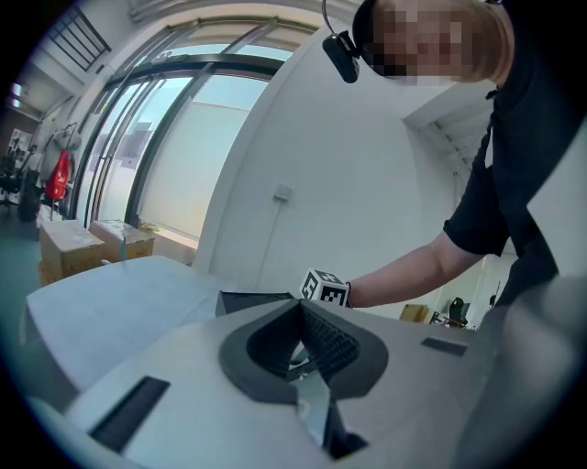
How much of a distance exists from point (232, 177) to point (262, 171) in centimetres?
17.5

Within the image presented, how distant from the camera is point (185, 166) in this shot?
957mm

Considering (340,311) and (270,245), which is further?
(270,245)

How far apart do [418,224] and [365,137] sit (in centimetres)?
87.4

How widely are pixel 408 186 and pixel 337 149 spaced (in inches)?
27.87

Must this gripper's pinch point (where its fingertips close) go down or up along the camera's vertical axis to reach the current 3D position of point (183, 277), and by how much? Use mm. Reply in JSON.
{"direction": "down", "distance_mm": 127}

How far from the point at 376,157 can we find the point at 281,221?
33.95 inches

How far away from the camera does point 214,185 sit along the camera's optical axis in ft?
3.301

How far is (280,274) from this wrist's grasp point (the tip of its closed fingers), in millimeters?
722

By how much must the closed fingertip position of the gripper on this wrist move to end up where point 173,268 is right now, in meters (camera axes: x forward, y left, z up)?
(0.374, 0.542, -0.103)

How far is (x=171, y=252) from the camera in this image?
3.290 feet

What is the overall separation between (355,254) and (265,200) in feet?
2.203

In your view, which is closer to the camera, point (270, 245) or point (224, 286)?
point (224, 286)

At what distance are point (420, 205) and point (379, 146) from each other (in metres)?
0.654

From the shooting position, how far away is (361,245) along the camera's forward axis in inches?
34.97

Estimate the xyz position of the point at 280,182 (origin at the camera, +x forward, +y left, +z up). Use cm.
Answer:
(77.2, 8.8, 29.4)

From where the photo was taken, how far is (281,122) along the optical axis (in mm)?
747

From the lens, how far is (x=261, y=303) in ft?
1.267

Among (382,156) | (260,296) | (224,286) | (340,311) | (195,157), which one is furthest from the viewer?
(195,157)

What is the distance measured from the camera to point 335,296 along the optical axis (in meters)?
0.234

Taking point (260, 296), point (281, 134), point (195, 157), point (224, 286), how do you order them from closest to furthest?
1. point (260, 296)
2. point (224, 286)
3. point (281, 134)
4. point (195, 157)

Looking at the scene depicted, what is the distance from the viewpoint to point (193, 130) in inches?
36.78

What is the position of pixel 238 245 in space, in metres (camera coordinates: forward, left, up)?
(0.749, 0.325, -0.067)

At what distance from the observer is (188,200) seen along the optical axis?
987 millimetres

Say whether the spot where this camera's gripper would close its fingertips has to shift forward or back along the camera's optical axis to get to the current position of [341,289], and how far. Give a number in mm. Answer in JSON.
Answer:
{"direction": "forward", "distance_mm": 130}

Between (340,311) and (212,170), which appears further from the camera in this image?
(212,170)

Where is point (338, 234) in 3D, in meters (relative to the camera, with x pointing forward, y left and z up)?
(0.852, -0.275, -0.004)
